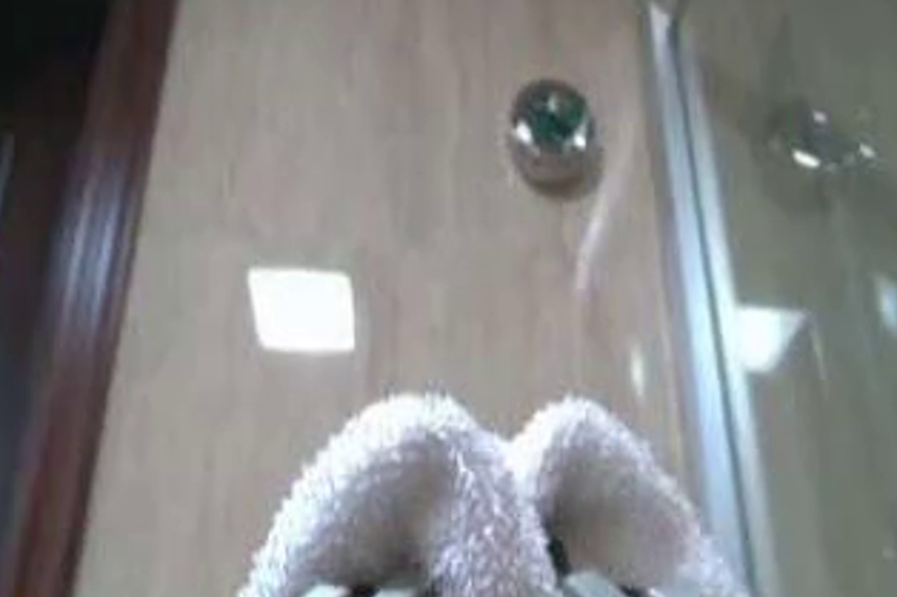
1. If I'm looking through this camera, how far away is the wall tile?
Roughly 84.8 centimetres from the viewpoint.
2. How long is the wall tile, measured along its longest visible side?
Somewhere around 9.6 centimetres.
